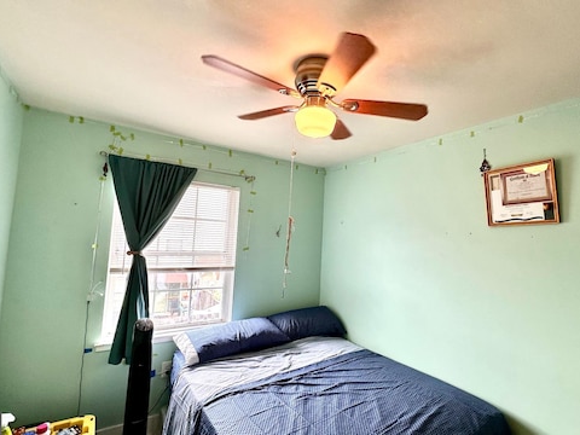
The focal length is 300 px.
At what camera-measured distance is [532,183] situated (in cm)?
173

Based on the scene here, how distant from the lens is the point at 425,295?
7.63 ft

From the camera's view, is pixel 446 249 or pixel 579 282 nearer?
pixel 579 282

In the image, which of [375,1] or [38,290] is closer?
[375,1]

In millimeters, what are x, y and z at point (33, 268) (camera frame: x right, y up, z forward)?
(-1732, -351, 2253)

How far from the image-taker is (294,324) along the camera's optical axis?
2.94 m

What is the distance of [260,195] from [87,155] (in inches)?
55.8

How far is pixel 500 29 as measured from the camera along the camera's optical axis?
3.66ft

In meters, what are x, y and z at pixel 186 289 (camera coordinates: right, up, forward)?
(-0.90, -0.64, 2.81)

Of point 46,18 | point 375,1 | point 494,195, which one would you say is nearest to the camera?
point 375,1

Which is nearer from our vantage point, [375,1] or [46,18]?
[375,1]

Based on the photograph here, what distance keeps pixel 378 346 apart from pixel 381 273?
25.8 inches

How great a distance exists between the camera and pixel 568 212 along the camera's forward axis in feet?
5.21

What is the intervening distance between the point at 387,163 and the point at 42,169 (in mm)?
2660

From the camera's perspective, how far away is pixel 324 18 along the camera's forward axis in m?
1.15

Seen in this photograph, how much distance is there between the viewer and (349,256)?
3113 mm

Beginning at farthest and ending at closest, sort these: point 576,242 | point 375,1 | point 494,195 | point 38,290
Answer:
1. point 38,290
2. point 494,195
3. point 576,242
4. point 375,1

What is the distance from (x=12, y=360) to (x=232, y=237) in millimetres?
1687

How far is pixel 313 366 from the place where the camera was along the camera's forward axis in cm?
235

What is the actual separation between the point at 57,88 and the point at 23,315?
1506mm

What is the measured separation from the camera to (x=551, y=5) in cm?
98

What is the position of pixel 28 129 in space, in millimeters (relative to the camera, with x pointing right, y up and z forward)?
(-1772, 600, 2264)

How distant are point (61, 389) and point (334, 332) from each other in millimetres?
2181
